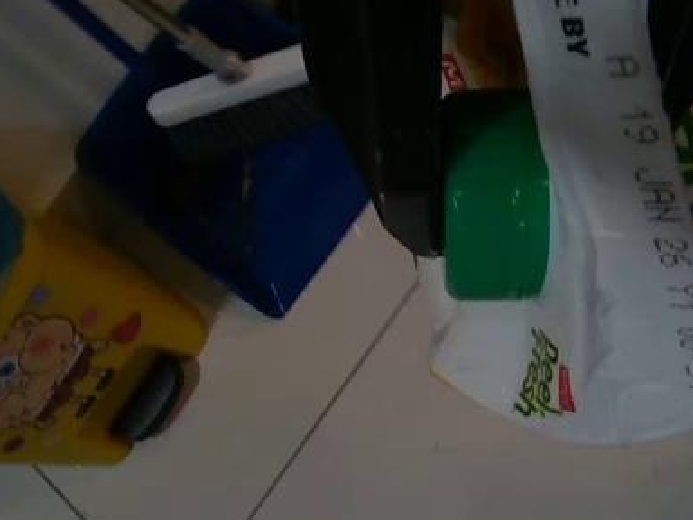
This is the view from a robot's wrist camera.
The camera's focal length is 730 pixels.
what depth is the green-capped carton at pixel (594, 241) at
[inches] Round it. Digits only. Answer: 3
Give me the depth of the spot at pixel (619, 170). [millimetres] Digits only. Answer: 72
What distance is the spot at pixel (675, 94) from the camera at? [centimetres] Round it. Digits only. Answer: 7
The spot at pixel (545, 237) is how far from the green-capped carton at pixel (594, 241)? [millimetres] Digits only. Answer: 6
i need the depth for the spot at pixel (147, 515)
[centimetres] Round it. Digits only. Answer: 73
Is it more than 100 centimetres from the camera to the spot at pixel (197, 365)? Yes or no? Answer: no
